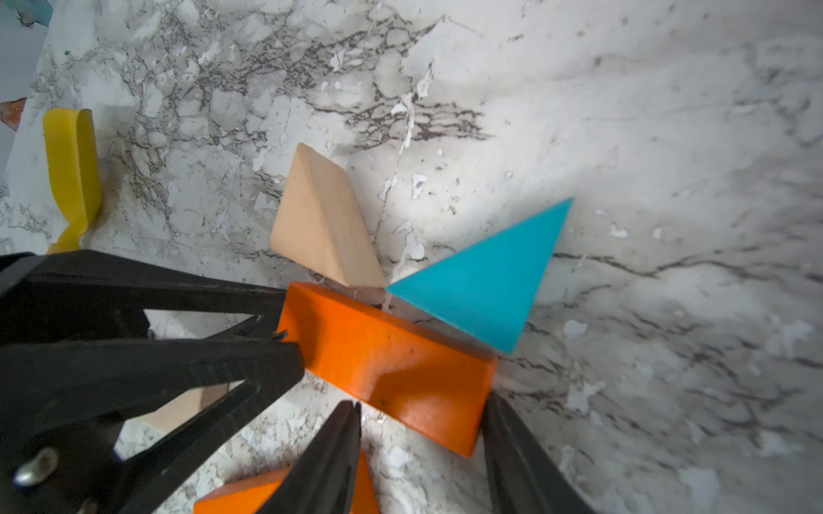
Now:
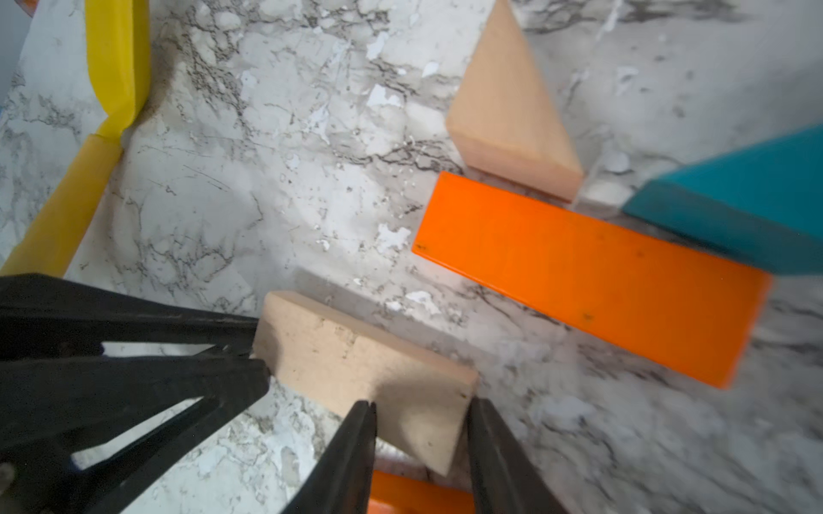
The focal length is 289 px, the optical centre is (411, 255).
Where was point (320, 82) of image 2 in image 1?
[222, 190]
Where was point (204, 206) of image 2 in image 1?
hidden
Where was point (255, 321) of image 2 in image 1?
moved
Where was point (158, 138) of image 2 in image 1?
[109, 240]
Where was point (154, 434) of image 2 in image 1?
moved
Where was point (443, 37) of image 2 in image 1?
hidden
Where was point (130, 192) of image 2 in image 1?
hidden
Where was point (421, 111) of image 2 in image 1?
hidden
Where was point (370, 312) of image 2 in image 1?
hidden
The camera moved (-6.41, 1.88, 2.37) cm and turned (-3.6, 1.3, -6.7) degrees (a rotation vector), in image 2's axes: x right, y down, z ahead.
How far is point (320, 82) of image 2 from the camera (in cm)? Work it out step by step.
Same point in image 1: (222, 190)
Lens distortion: small, but non-square pixels can throw off triangulation
Estimated depth: about 13.7 cm
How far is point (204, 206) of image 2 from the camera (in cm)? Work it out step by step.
Same point in image 1: hidden, so can't triangulate
Estimated depth: about 15.7 cm
